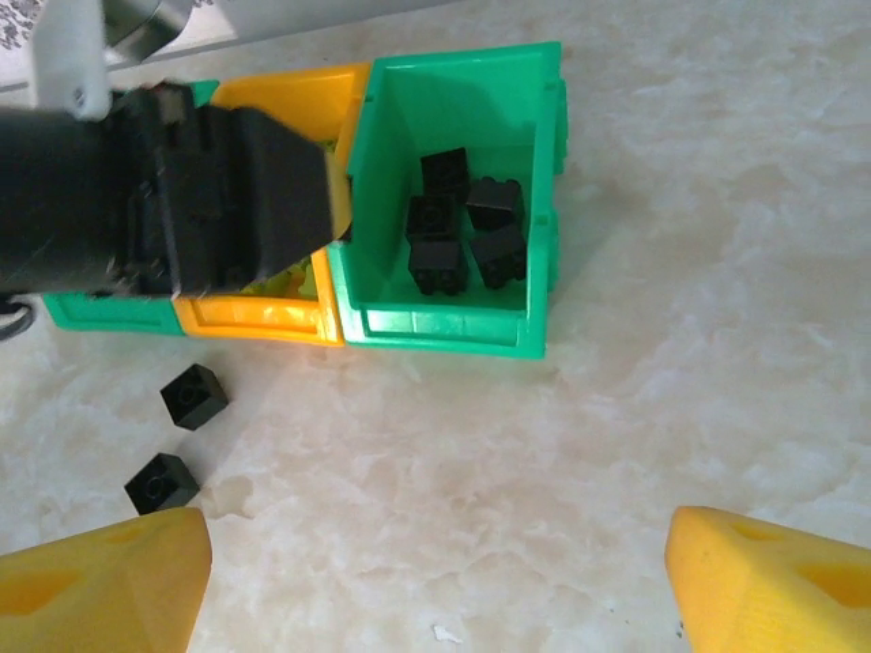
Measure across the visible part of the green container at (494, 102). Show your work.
Real span ≈ 18.4 cm
Opposite edges: (437, 350), (458, 52)
Span in pixels = √((458 - 437)² + (350 - 52)²) = 299 px
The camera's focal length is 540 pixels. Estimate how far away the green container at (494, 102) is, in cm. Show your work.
Depth = focal length · real span / span in pixels = 540 · 18.4 / 299 = 33.2 cm
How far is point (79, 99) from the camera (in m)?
0.16
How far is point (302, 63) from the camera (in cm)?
48.8
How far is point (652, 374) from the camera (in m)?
0.30
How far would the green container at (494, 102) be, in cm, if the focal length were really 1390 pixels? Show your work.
Depth = focal length · real span / span in pixels = 1390 · 18.4 / 299 = 85.5 cm
